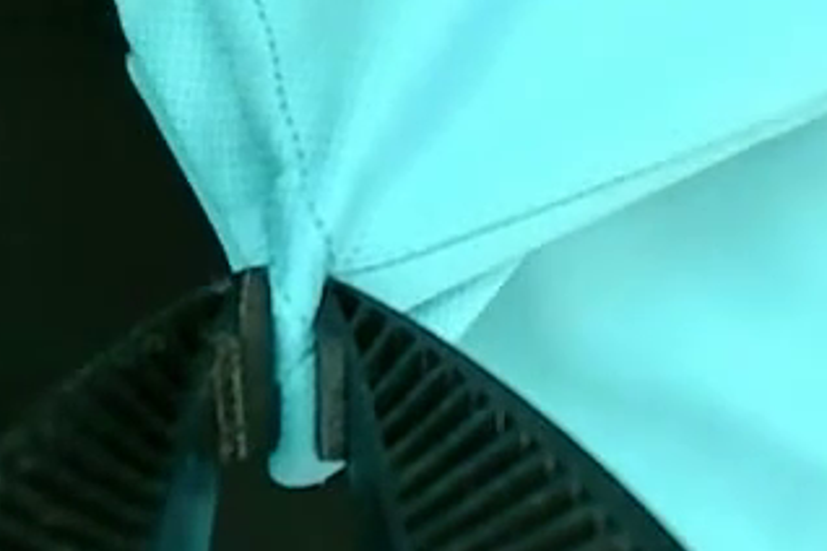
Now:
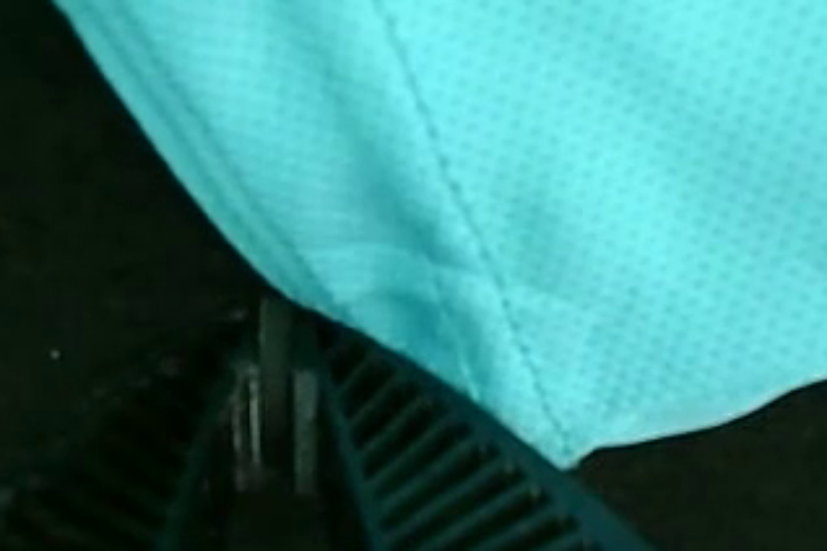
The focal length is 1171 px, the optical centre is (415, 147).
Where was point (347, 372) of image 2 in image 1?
on the gripper
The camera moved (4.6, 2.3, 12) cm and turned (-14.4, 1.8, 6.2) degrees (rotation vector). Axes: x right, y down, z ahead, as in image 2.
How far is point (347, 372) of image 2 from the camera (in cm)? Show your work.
In image 1: it moves with the camera, so can't triangulate
Depth ~ 12.0 cm
